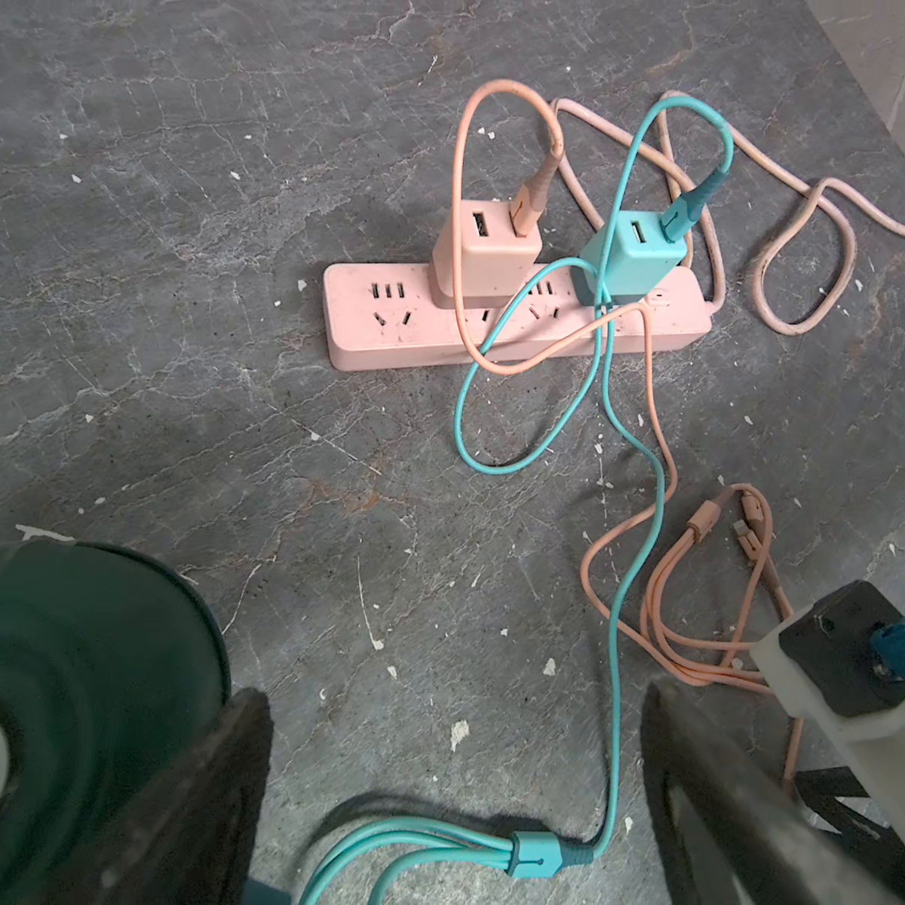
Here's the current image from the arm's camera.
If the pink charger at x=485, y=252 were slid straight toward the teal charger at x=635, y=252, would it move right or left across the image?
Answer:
Right
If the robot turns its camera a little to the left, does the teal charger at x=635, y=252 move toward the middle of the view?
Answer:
No
